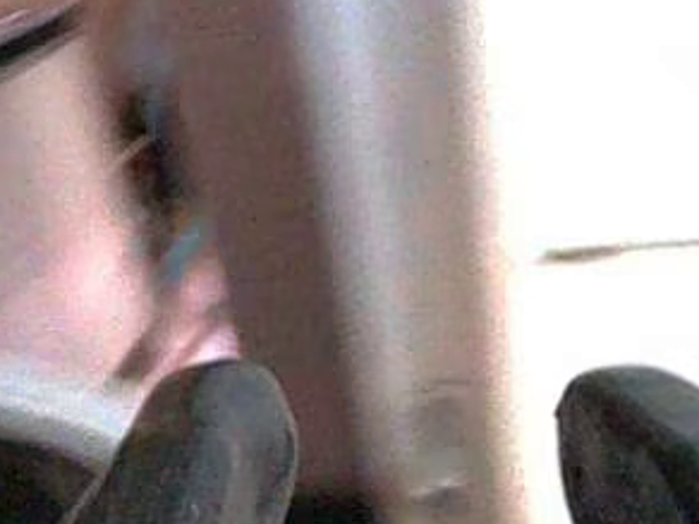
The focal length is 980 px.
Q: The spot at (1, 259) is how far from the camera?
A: approximately 100.7 cm
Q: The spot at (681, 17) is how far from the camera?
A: approximately 25.8 cm
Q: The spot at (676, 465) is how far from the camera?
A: approximately 7.4 cm
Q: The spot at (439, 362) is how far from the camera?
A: approximately 29.8 cm
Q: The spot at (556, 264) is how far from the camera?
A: approximately 28.8 cm
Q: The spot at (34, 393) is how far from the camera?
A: approximately 22.2 cm
